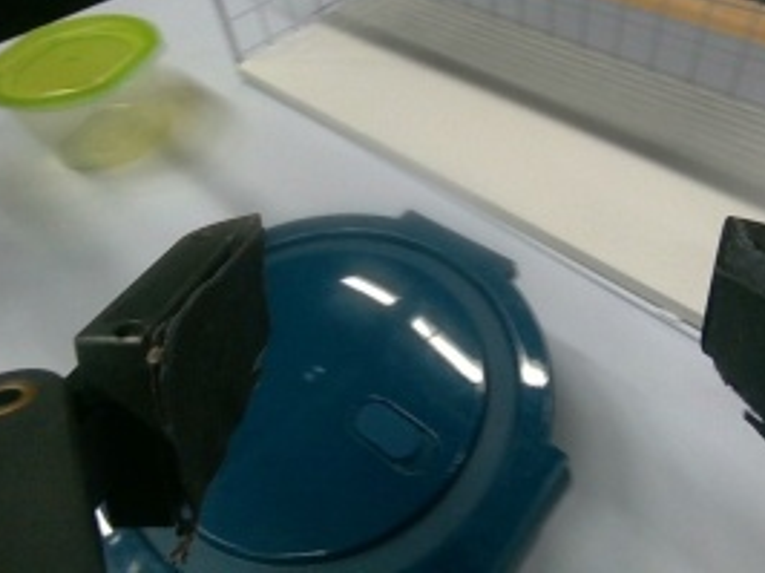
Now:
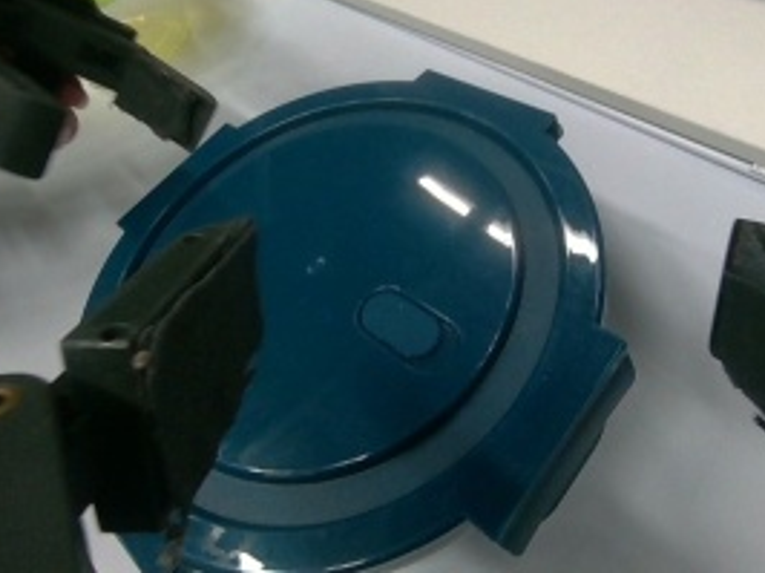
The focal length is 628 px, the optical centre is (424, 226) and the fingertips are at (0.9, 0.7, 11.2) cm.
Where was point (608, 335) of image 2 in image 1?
[553, 449]
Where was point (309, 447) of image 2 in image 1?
[307, 533]
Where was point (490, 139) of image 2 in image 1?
[461, 277]
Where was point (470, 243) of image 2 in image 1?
[445, 365]
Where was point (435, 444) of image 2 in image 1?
[416, 534]
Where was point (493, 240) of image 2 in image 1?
[464, 364]
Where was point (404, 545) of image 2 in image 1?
out of view
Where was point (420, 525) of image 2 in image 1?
out of view
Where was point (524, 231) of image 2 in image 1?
[490, 359]
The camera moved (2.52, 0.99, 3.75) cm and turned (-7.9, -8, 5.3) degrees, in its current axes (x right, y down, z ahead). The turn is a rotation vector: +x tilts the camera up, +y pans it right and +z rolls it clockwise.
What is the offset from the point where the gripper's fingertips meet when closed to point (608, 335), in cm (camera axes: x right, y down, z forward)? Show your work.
Match in image 1: (553, 449)
Lens distortion: small
Without the rotation = (553, 449) rotated by (7.9, 8, -5.3) degrees = (657, 346)
Disparity in x = 657 − 608 = 49 px
Pixels from centre = 657 − 424 = 233 px
Depth = (focal length × move right − pixels from centre × move ahead) / disparity = (628 × 2.52 − 233 × 3.75) / 49 = (1582.56 − 873.75) / 49 = 708.81 / 49 = 14.5 cm
Right of the camera = (x − centre x) × depth / focal length = (608 − 424) × 14.5 / 628 = 4.2 cm
Down from the camera = (y − centre y) × depth / focal length = (335 − 226) × 14.5 / 628 = 2.5 cm
Offset = (right, down, depth) − fingertips = (4.2, 2.5, 14.5) − (0.9, 0.7, 11.2) = (3.3, 1.8, 3.3) cm
Is that point where the fingertips would close? no
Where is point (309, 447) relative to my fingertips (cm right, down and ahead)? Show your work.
Match in image 1: (307, 533)
Lens distortion: small
Without the rotation = (307, 533) rotated by (7.9, 8, -5.3) degrees = (423, 434)
Disparity in x = 423 − 309 = 114 px
Pixels from centre = 423 − 424 = -1 px
Depth = (focal length × move right − pixels from centre × move ahead) / disparity = (628 × 2.52 − (-1) × 3.75) / 114 = (1582.56 − (-3.75)) / 114 = 1586.31 / 114 = 13.9 cm
Right of the camera = (x − centre x) × depth / focal length = (309 − 424) × 13.9 / 628 = -2.5 cm
Down from the camera = (y − centre y) × depth / focal length = (447 − 226) × 13.9 / 628 = 4.9 cm
Offset = (right, down, depth) − fingertips = (-2.5, 4.9, 13.9) − (0.9, 0.7, 11.2) = (-3.4, 4.2, 2.7) cm
Is that point where the fingertips would close? no
